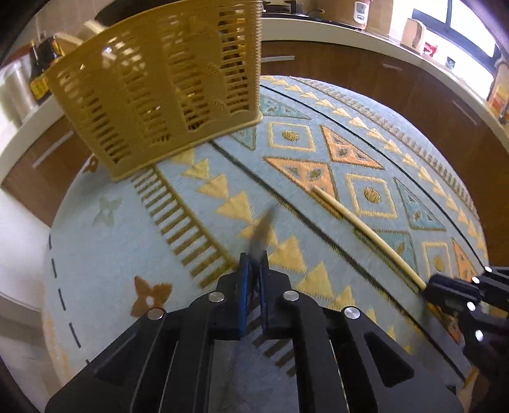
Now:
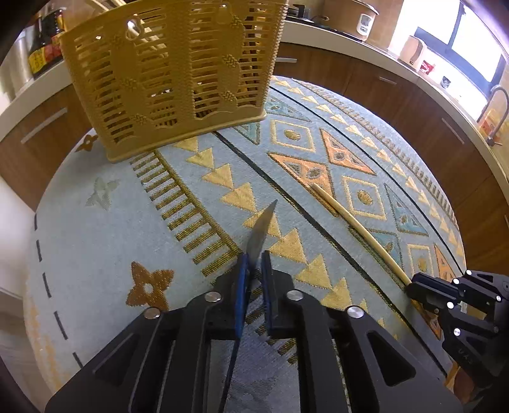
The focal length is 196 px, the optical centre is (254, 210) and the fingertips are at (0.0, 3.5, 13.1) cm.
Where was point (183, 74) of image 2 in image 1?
[167, 90]
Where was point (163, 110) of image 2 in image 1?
[155, 127]
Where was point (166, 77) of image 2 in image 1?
[152, 95]
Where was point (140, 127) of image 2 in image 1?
[136, 146]
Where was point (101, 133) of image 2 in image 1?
[100, 156]
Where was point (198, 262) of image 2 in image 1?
[195, 275]
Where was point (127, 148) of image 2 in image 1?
[127, 167]
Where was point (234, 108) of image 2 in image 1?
[227, 115]
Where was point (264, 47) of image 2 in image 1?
[247, 49]
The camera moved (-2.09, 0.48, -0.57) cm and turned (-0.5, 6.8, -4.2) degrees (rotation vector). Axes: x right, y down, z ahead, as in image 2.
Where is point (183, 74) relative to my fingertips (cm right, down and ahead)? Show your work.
In image 1: (167, 90)
Lens distortion: large, but it mostly cancels out here
Without the rotation = (167, 90) rotated by (0.5, -6.8, 4.2) degrees = (147, 73)
Shift in x = 147 - 183 = -36 px
Pixels from centre = 147 - 254 = -107 px
Depth = (focal length · move right - pixels from centre · move ahead) / shift = (196 · (-2.09) - (-107) · (-0.57)) / (-36) = (-409.64 - 60.99) / (-36) = -470.63 / (-36) = 13.1 cm
Right of the camera ≈ -6.2 cm
Down from the camera ≈ -11.7 cm
Offset = (right, down, depth) - fingertips = (-6.2, -11.7, 13.1) - (0.0, 3.5, 13.1) = (-6.2, -15.2, 0.0) cm
Would the fingertips close on that exact spot? no
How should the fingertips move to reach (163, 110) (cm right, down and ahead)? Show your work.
In image 1: (155, 127)
Lens distortion: large, but it mostly cancels out here
Without the rotation = (155, 127) rotated by (0.5, -6.8, 4.2) degrees = (130, 111)
Shift in x = 130 - 163 = -33 px
Pixels from centre = 130 - 254 = -124 px
Depth = (focal length · move right - pixels from centre · move ahead) / shift = (196 · (-2.09) - (-124) · (-0.57)) / (-33) = (-409.64 - 70.68) / (-33) = -480.32 / (-33) = 14.6 cm
Right of the camera ≈ -8.1 cm
Down from the camera ≈ -9.0 cm
Offset = (right, down, depth) - fingertips = (-8.1, -9.0, 14.6) - (0.0, 3.5, 13.1) = (-8.1, -12.5, 1.5) cm
Would the fingertips close on that exact spot? no
